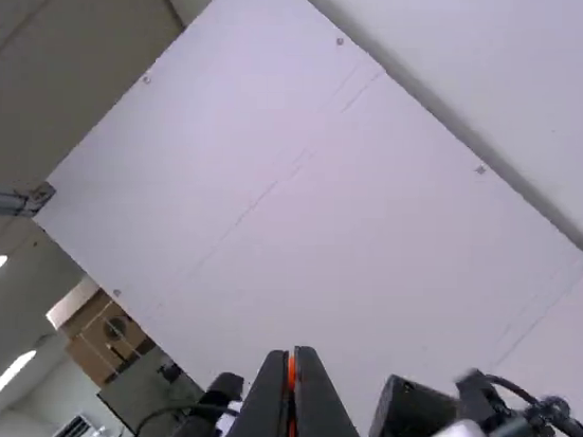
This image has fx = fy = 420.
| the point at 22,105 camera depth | 192.1cm |
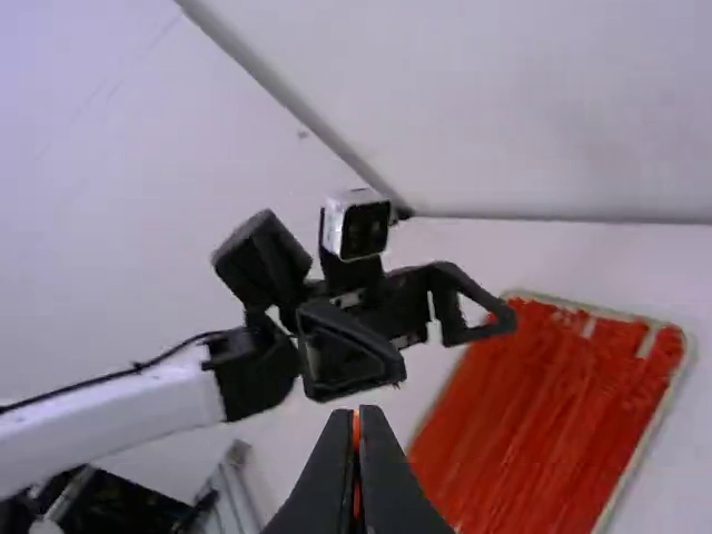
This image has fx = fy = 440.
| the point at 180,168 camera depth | 80.2cm |
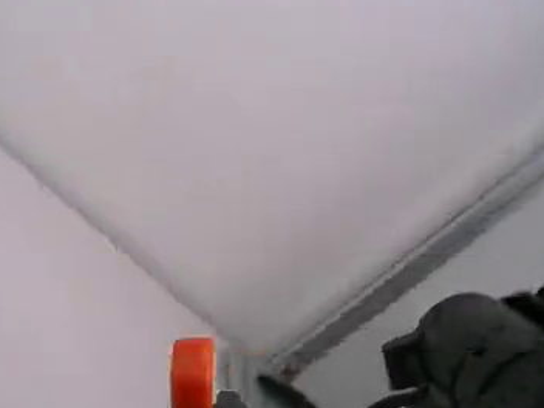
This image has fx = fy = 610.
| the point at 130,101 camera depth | 86.7cm |
